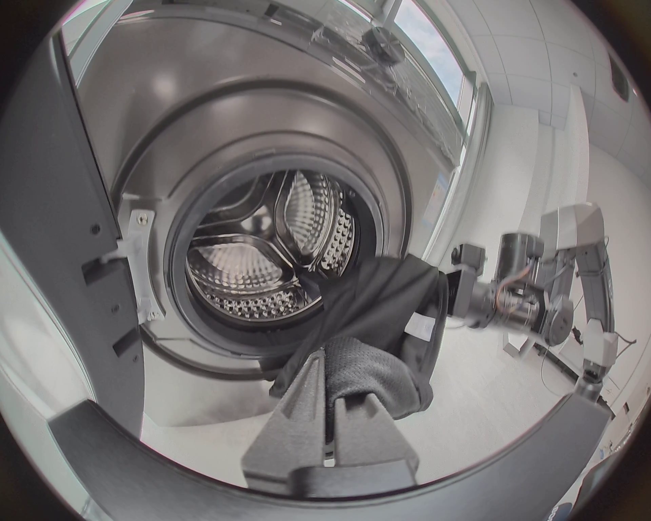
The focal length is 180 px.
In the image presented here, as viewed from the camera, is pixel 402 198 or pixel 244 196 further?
pixel 244 196

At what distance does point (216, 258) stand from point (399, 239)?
46.3 centimetres

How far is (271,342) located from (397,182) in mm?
341

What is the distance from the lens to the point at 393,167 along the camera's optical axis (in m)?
0.23

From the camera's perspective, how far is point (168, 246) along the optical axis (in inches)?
5.27

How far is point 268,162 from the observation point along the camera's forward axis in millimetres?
150

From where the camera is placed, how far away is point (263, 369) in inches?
11.35

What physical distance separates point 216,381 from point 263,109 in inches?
15.12

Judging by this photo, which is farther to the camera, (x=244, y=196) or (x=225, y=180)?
(x=244, y=196)

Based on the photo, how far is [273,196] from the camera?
1.426ft

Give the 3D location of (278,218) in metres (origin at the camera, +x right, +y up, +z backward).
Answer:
(-0.129, 0.114, -0.470)

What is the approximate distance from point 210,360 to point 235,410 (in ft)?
0.71

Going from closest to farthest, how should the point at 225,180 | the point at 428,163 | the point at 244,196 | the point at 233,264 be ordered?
1. the point at 225,180
2. the point at 428,163
3. the point at 244,196
4. the point at 233,264

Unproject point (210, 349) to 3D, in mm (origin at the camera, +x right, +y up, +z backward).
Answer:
(-166, -129, -209)

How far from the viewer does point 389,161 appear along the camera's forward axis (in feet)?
0.73

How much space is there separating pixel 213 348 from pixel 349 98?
1.193 feet

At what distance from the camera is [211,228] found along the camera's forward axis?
0.40m

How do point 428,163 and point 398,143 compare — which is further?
point 428,163

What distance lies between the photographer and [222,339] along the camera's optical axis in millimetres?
217

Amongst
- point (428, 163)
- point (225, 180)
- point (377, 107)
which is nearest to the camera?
point (225, 180)

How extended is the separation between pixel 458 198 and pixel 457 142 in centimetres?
183.9

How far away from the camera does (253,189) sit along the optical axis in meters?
0.40

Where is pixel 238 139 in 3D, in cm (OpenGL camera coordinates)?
(-7.9, 11.0, -13.1)
